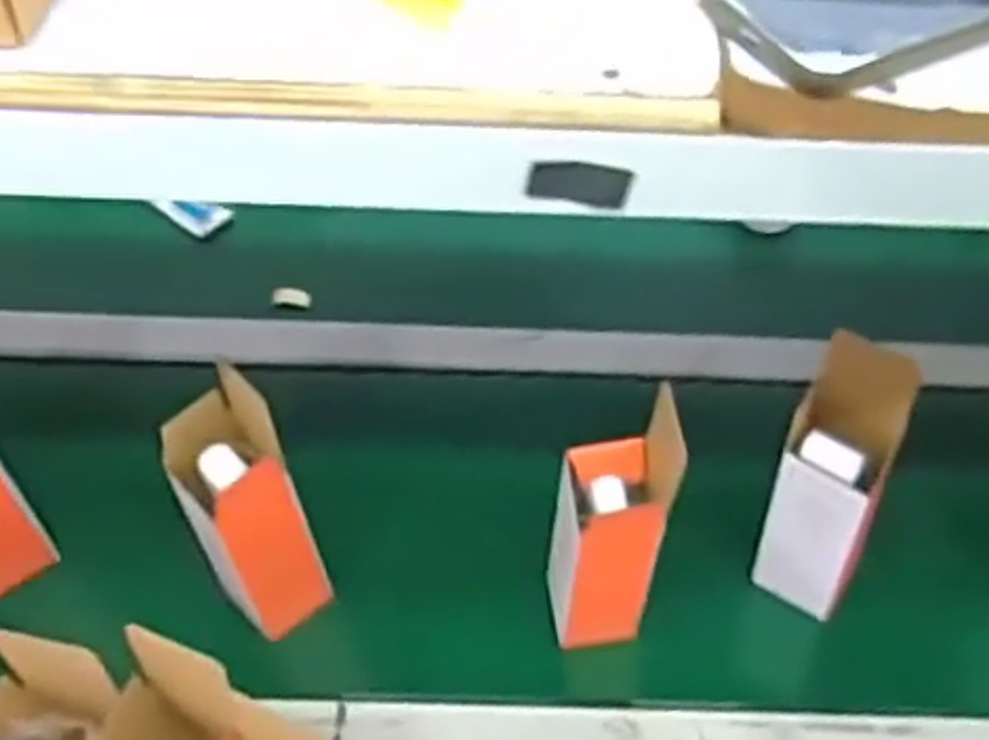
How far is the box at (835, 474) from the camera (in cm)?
81.8
